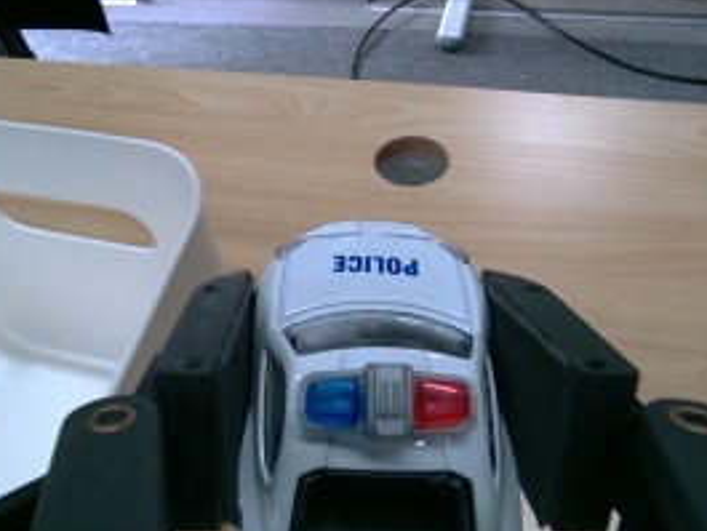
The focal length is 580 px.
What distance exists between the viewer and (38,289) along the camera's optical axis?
28.3 centimetres

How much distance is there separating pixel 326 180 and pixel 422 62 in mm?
1267

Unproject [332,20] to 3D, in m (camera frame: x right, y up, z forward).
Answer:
(-0.065, 0.717, 1.715)

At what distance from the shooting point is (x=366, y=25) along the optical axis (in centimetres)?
169.0

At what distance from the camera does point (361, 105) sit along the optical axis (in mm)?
439

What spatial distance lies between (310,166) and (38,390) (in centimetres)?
21.9

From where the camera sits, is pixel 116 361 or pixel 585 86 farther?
pixel 585 86

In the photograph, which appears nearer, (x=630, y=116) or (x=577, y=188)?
(x=577, y=188)

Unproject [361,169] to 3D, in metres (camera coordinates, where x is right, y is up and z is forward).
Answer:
(0.005, 0.065, 0.395)

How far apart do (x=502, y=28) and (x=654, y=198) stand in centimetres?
141.9

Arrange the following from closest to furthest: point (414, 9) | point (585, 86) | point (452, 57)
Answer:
point (585, 86)
point (452, 57)
point (414, 9)

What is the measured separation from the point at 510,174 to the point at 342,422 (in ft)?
1.10

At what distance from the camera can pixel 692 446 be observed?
6.3 centimetres

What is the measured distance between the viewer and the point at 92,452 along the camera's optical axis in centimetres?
5.9

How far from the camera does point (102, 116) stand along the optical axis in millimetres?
456

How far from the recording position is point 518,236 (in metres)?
0.35

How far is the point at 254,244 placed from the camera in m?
0.36
